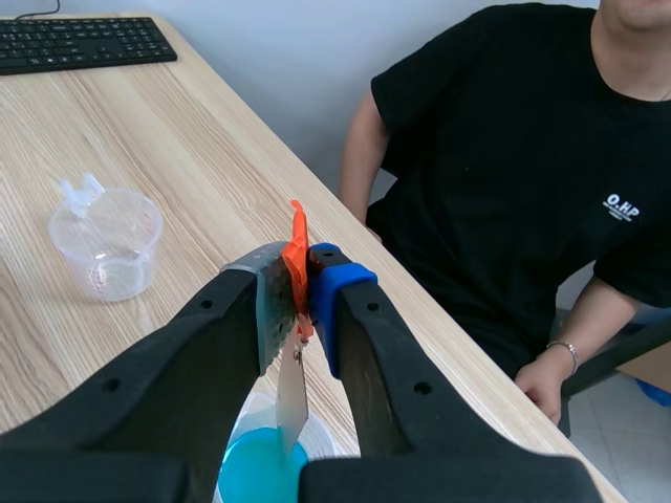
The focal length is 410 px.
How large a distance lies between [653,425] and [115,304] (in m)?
1.83

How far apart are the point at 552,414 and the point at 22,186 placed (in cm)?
79.5

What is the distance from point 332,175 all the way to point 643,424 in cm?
145.0

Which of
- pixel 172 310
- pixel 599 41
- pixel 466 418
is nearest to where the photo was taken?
pixel 466 418

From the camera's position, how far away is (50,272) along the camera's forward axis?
42.1 cm

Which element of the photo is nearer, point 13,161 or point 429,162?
point 13,161

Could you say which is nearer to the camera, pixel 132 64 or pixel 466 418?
pixel 466 418

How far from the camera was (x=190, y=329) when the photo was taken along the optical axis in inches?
3.04

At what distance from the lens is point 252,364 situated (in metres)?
0.10

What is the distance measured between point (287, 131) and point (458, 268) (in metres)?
0.54

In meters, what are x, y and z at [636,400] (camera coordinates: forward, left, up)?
(1.532, -1.115, -0.574)

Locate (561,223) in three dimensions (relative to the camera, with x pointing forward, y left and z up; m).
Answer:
(0.629, -0.338, 0.040)

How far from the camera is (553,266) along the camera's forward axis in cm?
67.4

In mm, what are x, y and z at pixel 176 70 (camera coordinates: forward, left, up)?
(689, 281, 303)

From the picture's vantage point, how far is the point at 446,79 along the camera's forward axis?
661 millimetres

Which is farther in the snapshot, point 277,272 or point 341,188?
point 341,188

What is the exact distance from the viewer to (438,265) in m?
0.71

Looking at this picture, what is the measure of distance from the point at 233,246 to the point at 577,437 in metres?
1.42

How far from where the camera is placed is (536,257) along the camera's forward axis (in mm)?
662

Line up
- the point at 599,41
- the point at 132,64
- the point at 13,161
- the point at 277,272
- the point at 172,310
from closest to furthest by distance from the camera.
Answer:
1. the point at 277,272
2. the point at 172,310
3. the point at 13,161
4. the point at 599,41
5. the point at 132,64

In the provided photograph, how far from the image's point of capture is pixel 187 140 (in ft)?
1.96

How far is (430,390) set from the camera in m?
0.07

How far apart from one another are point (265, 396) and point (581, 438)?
140.1 cm
